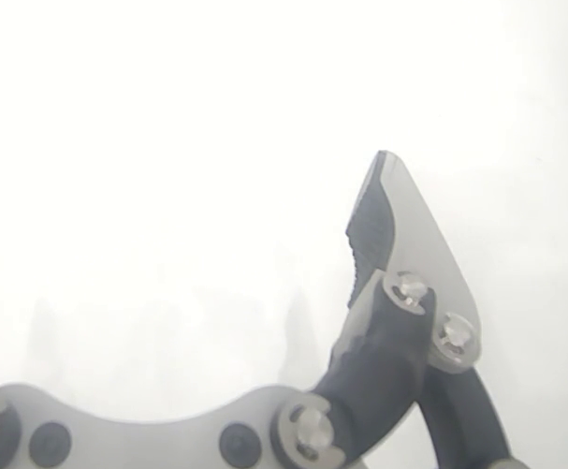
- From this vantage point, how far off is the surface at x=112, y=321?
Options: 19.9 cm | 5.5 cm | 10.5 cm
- 19.9 cm
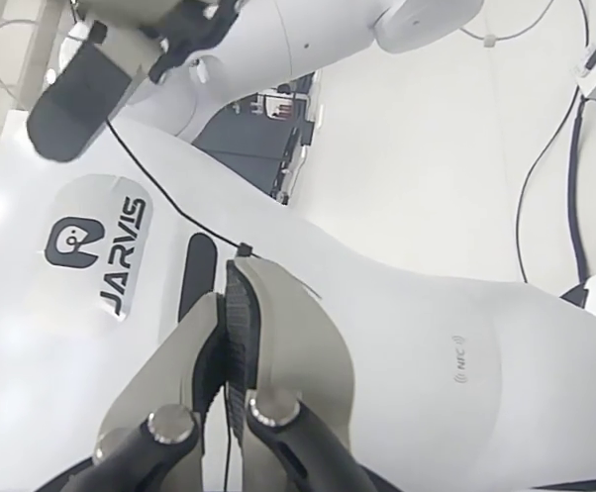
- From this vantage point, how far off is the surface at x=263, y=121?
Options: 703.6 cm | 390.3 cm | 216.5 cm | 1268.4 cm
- 390.3 cm
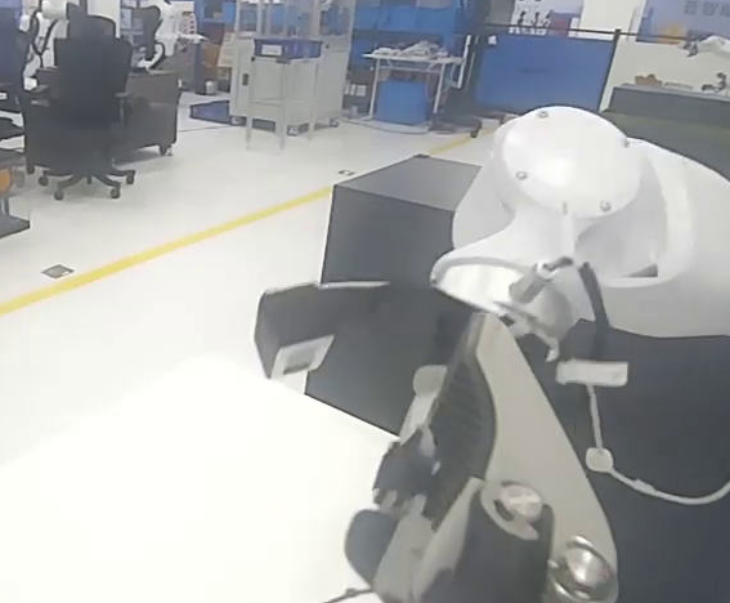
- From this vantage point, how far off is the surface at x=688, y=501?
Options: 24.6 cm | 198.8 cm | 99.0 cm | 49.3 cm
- 99.0 cm
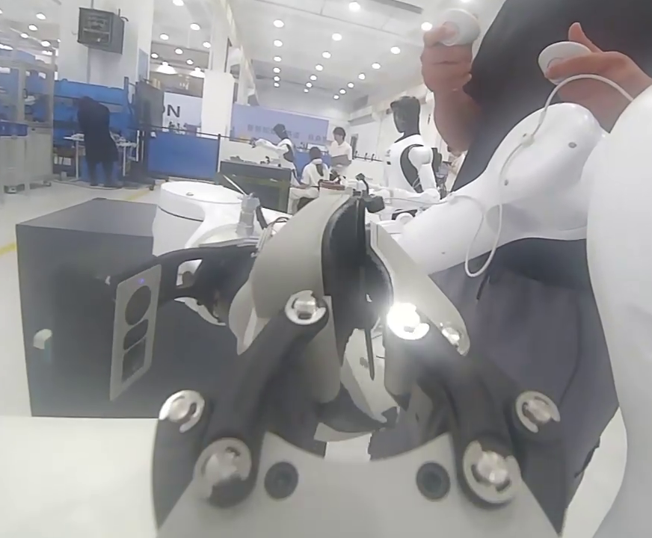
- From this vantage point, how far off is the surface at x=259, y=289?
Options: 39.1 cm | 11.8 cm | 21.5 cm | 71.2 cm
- 11.8 cm
